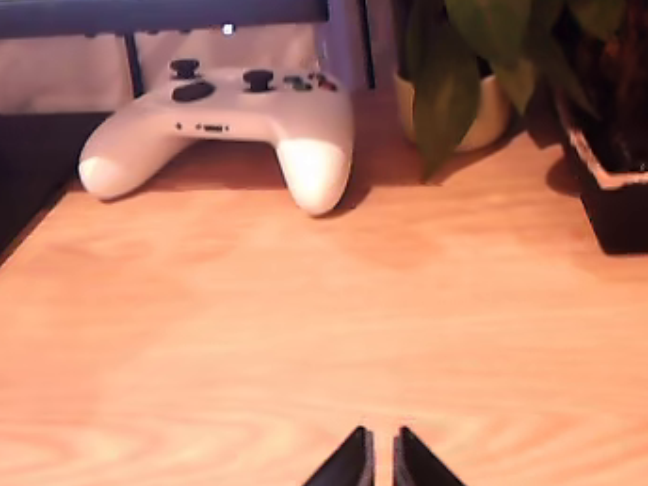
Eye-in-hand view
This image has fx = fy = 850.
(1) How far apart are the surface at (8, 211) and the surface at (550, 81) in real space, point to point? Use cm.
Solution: ~29.9 centimetres
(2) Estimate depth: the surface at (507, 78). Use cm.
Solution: ~44.8 centimetres
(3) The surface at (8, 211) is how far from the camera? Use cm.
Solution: ~48.5 centimetres
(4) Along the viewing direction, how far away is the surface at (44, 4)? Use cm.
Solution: ~40.6 centimetres
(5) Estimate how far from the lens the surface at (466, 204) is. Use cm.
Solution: ~44.0 centimetres
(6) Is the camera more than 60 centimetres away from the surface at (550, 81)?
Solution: No
